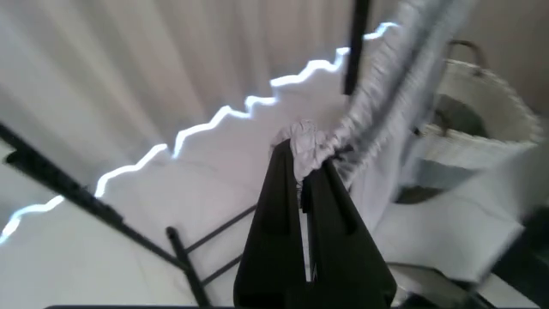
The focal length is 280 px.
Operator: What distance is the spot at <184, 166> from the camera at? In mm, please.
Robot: It's roughly 1321 mm from the lens.
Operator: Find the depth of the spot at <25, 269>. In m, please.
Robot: 1.101 m or so.
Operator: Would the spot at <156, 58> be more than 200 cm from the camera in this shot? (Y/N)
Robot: N.
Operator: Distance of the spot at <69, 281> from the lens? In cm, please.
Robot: The spot at <69, 281> sits about 105.2 cm away.
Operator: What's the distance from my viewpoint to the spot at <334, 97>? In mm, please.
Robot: It's about 1478 mm away.
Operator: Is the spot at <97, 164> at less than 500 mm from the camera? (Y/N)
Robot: N.
